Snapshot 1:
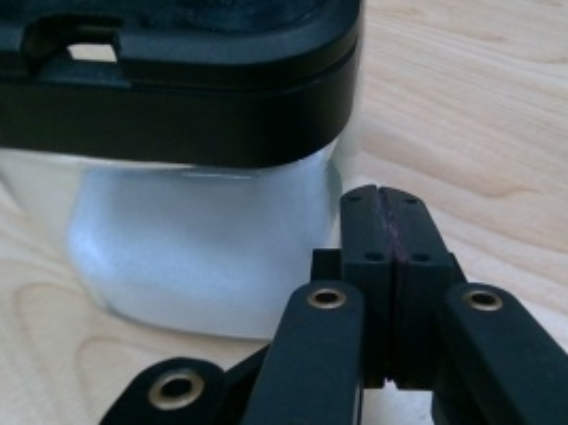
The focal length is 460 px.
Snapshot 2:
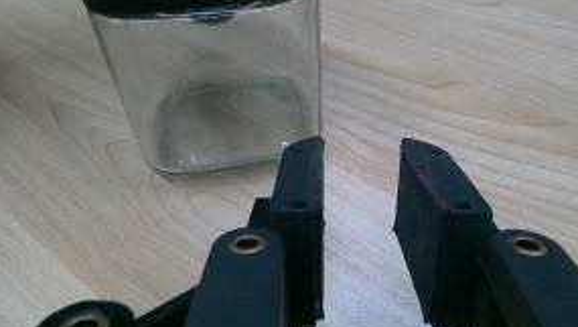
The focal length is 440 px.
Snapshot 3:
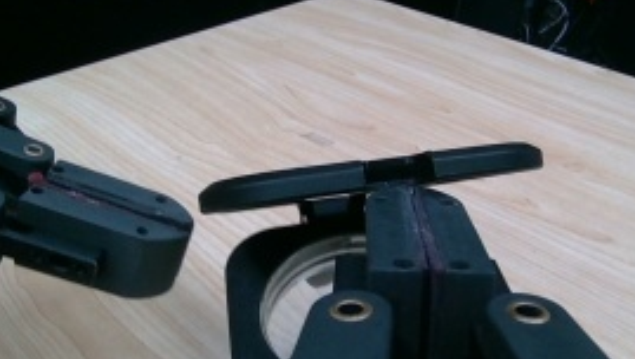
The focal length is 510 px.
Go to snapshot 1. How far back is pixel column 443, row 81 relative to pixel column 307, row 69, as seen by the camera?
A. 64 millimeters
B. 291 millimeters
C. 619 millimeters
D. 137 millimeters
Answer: D.
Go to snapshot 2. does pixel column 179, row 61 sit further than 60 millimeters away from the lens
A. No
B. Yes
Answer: B.
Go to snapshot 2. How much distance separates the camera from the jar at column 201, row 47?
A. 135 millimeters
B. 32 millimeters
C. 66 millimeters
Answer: A.
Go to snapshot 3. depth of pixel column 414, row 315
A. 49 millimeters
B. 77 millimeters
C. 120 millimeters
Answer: B.
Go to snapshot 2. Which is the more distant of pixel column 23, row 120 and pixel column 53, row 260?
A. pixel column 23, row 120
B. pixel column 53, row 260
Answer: A.
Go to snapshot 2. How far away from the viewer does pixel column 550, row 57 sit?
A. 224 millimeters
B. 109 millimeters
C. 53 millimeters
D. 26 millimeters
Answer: A.
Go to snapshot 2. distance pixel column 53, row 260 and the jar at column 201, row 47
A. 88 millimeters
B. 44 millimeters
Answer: A.
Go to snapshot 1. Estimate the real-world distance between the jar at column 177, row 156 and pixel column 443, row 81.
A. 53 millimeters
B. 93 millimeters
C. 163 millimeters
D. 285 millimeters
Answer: C.
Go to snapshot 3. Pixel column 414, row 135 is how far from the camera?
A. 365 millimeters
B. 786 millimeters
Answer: A.
